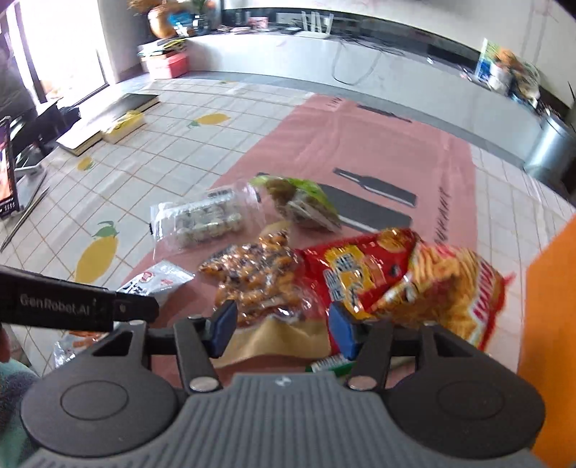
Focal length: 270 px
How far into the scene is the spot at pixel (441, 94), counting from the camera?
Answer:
About 1188 millimeters.
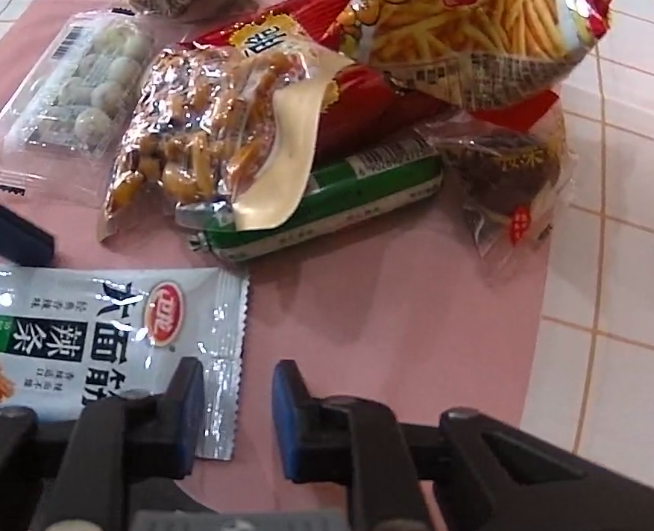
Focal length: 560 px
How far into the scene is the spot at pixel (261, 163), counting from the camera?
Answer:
About 171 millimeters.
